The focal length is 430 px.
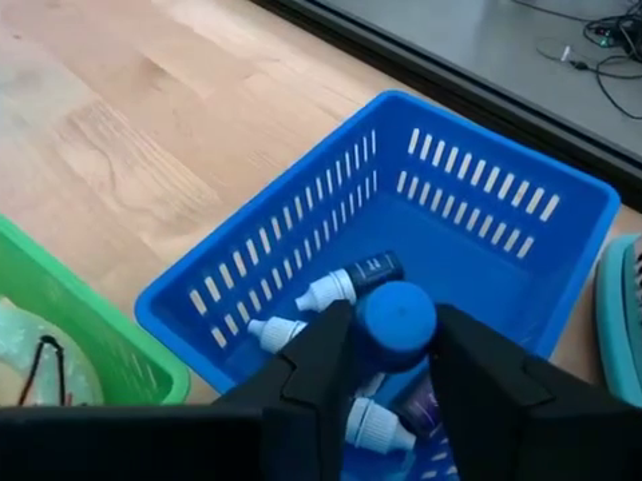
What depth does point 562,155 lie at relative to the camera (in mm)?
253

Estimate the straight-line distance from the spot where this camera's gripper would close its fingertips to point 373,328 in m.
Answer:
0.02

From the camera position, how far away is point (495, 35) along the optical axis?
6.614 feet

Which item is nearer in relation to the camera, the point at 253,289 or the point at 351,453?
the point at 351,453

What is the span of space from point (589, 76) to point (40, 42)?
2.09 meters

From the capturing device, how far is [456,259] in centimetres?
21.4

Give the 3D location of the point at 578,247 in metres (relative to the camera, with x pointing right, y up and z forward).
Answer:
(0.100, -0.003, 0.162)

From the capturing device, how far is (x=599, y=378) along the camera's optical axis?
17.6cm

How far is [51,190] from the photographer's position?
247 millimetres

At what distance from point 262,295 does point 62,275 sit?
0.244 ft

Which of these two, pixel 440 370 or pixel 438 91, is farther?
pixel 438 91

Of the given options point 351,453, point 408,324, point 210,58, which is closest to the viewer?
point 408,324

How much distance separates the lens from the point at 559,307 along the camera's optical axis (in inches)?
5.40

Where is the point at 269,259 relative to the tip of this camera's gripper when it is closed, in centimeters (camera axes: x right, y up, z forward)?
(-3.8, 1.1, 7.4)

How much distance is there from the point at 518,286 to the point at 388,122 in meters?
0.10

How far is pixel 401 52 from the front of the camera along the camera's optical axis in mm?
302

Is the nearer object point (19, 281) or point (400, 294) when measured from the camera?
point (400, 294)

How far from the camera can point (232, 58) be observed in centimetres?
32.7

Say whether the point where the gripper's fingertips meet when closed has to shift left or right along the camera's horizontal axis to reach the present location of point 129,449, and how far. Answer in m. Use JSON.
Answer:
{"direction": "left", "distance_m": 0.033}

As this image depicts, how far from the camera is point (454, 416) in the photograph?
83mm

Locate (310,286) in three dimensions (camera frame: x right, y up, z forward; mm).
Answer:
(-4, -20, 190)

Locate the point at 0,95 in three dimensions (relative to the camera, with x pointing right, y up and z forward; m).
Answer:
(-0.212, 0.096, 0.299)

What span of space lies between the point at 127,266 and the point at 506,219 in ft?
0.60

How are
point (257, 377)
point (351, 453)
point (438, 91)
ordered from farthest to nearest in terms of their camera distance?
point (438, 91) → point (351, 453) → point (257, 377)

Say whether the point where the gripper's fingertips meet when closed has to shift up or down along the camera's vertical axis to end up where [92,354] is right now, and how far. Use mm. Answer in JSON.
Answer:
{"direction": "down", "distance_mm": 23}

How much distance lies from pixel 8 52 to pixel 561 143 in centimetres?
38.9

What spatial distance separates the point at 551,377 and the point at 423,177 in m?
0.16
